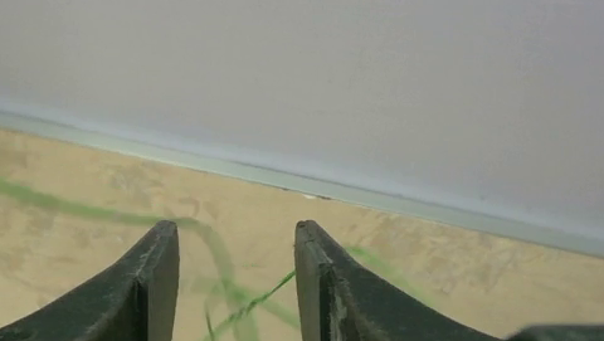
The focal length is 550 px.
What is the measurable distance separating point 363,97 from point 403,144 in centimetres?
7.1

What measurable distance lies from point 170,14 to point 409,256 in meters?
0.333

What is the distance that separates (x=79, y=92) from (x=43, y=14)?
0.331 ft

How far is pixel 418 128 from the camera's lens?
22.06 inches

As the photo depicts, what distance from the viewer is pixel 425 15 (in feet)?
1.545

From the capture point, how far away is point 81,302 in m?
0.085

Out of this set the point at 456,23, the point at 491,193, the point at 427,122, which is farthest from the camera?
the point at 491,193

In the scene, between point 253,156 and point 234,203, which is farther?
point 253,156

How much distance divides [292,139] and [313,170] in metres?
0.047

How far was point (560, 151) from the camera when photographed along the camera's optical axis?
546mm

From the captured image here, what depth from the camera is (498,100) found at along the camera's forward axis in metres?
0.518

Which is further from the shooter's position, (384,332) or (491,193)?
(491,193)

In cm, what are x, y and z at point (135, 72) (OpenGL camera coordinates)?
(-18.1, 10.6, -57.6)

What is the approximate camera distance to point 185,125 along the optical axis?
0.618m

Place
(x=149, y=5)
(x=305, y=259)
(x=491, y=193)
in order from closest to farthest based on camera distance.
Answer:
(x=305, y=259)
(x=149, y=5)
(x=491, y=193)

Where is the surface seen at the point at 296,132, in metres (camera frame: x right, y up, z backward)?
(-0.008, 0.041, -0.595)

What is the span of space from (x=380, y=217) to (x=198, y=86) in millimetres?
237

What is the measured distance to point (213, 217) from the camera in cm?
56.6

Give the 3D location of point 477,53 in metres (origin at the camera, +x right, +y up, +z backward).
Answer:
(0.149, 0.100, -0.488)

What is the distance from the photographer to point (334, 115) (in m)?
0.568

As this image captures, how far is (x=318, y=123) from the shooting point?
578 mm

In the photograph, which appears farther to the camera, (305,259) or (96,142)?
(96,142)

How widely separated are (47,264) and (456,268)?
15.77 inches
